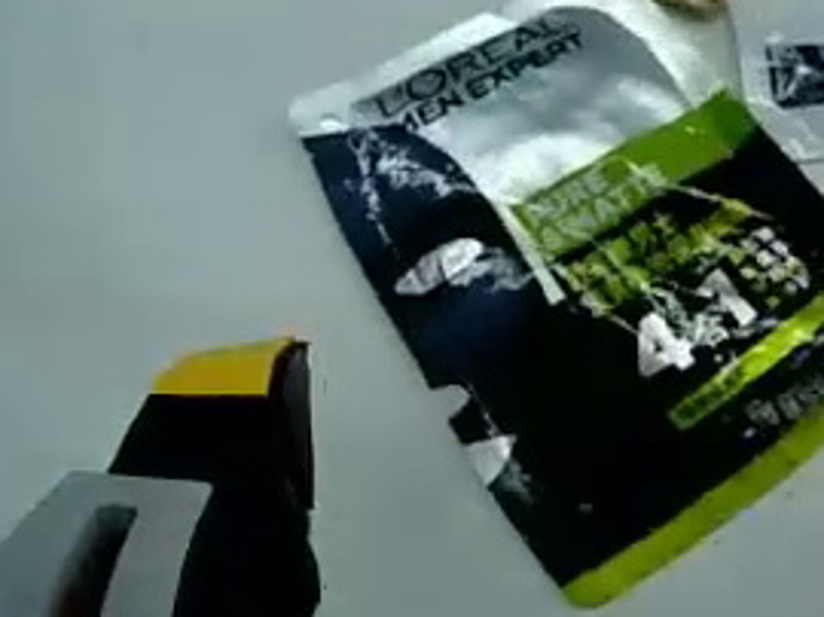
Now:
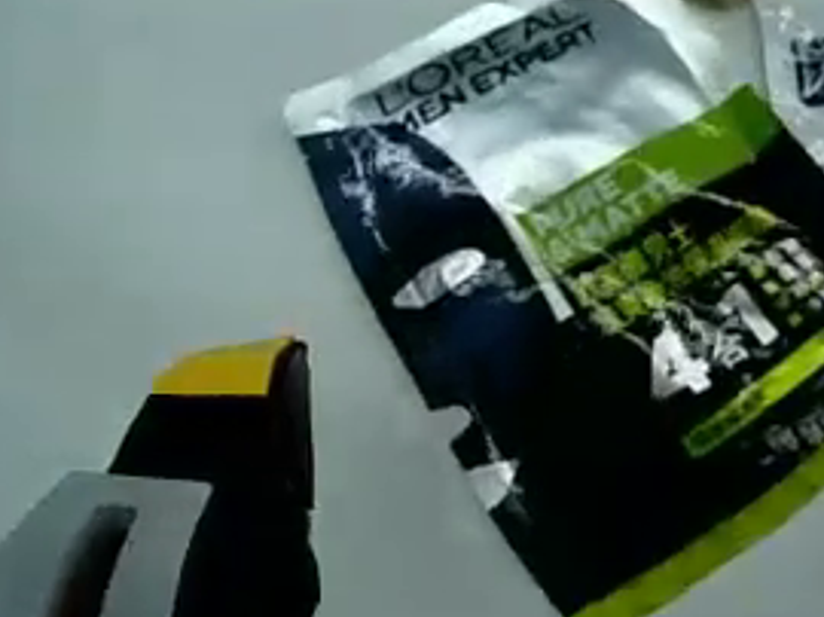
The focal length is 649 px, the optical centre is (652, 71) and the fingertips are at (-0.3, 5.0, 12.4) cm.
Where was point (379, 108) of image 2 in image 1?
[380, 110]
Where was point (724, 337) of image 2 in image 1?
[706, 319]
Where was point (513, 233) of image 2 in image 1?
[507, 223]
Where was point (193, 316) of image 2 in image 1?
[195, 312]
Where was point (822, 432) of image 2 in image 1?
[799, 407]
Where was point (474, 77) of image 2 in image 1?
[469, 83]
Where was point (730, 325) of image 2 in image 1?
[711, 307]
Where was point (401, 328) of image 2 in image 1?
[402, 311]
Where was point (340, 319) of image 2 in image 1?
[343, 305]
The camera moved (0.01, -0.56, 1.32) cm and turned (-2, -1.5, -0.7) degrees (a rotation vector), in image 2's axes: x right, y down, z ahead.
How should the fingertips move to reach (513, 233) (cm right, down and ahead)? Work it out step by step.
Match in image 1: (507, 223)
Lens distortion: small
With the camera's turn undone = (507, 223) rotated by (2, 1.5, 0.7) degrees = (524, 197)
Shift in y = 197 - 233 = -36 px
Pixels from centre = 197 - 71 = 126 px
Depth = (focal length * move down - pixels from centre * move ahead) / shift = (649 * (-0.56) - 126 * 1.32) / (-36) = (-363.44 - 166.32) / (-36) = -529.76 / (-36) = 14.7 cm
Right of the camera ~ -3.3 cm
Down from the camera ~ 3.8 cm
Offset = (right, down, depth) - fingertips = (-3.3, 3.8, 14.7) - (-0.3, 5.0, 12.4) = (-3.0, -1.2, 2.3) cm
Is that point where the fingertips would close? no
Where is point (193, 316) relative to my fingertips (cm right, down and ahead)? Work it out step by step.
Match in image 1: (195, 312)
Lens distortion: too large to triangulate
Estimated depth ~ 13.0 cm
Right of the camera ~ -12.1 cm
Down from the camera ~ 6.5 cm
Offset = (right, down, depth) - fingertips = (-12.1, 6.5, 13.0) - (-0.3, 5.0, 12.4) = (-11.8, 1.5, 0.6) cm
Is that point where the fingertips would close? no
